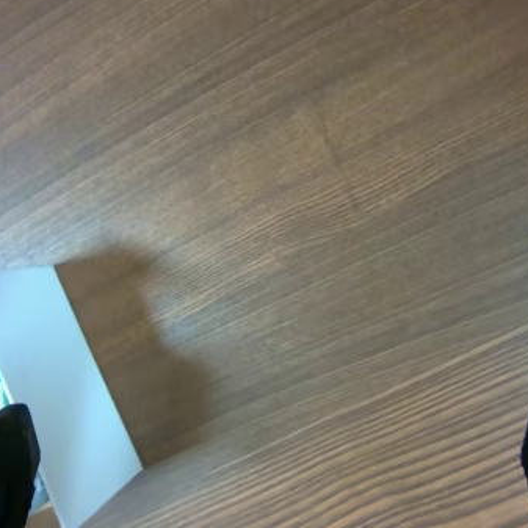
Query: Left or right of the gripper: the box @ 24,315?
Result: left
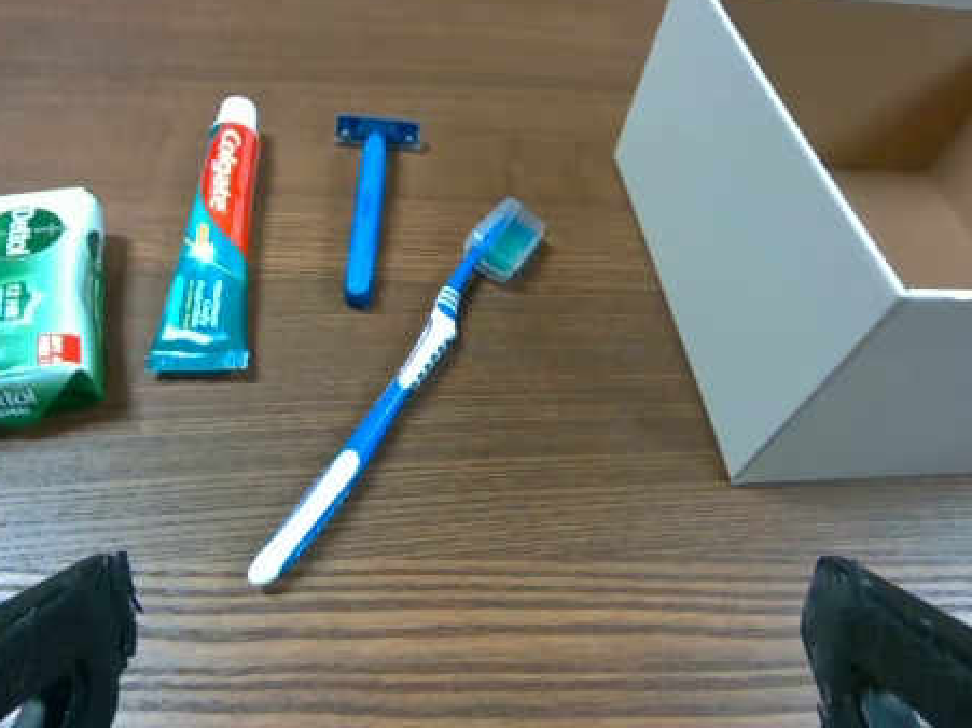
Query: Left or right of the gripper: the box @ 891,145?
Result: right
